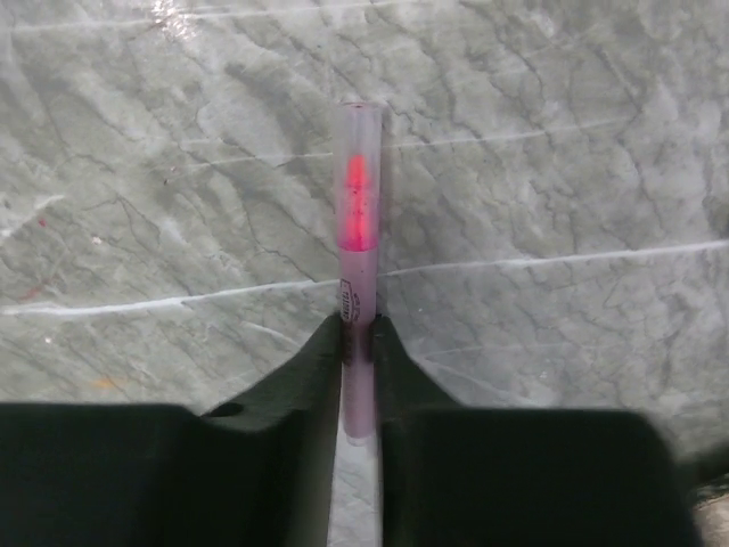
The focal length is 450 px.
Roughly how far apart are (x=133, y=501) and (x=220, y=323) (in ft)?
0.404

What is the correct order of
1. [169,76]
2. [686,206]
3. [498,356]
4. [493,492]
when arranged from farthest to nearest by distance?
[498,356]
[686,206]
[169,76]
[493,492]

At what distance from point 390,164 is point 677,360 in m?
0.132

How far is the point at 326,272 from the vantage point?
141 millimetres

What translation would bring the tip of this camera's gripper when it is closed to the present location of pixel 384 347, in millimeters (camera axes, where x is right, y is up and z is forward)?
(8, -1, -36)

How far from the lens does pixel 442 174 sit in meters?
0.128

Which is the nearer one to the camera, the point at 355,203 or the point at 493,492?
the point at 493,492

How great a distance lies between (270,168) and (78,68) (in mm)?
52

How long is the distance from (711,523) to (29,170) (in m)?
0.291

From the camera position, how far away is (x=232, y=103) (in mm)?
116

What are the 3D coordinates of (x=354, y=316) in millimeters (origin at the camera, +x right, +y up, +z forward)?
(-6, -14, 143)

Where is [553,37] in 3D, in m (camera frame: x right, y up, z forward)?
(0.045, 0.059, 0.112)

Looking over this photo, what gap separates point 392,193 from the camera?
13.0 centimetres

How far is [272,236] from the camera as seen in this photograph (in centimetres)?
13.4

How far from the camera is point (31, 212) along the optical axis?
0.127 meters

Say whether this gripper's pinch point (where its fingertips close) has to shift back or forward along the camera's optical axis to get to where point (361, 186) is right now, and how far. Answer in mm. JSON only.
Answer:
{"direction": "back", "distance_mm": 23}

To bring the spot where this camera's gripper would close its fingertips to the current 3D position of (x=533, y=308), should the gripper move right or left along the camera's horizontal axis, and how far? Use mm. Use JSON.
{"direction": "right", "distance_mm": 60}

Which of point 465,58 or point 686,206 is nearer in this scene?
point 465,58

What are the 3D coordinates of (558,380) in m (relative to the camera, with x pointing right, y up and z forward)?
(0.070, -0.041, 0.167)

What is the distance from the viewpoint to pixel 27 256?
134mm

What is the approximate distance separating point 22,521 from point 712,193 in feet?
0.555

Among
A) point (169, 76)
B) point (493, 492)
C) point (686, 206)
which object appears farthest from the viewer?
point (686, 206)

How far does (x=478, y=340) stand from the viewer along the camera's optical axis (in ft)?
0.513

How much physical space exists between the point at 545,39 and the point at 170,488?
12.4 centimetres

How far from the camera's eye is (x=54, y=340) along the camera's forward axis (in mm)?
148

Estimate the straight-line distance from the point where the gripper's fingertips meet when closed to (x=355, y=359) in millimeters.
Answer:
11
